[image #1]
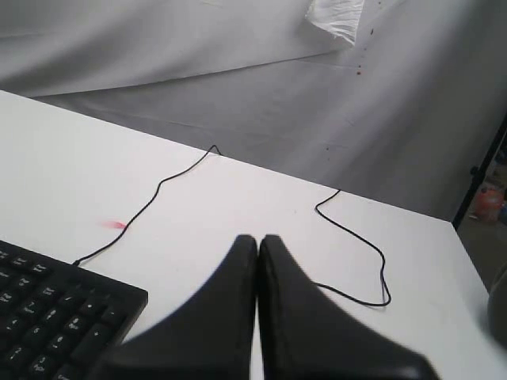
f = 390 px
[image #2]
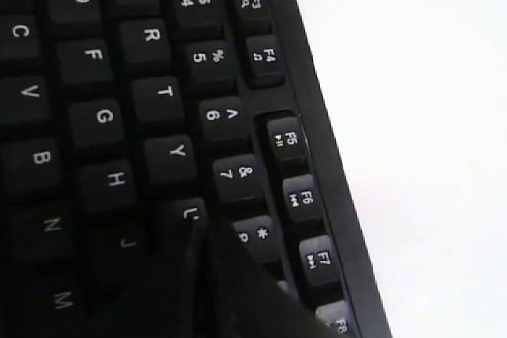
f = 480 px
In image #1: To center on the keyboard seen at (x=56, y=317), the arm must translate left.
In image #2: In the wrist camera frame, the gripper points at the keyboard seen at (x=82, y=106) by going up.
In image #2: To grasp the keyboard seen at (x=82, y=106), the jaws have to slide left.
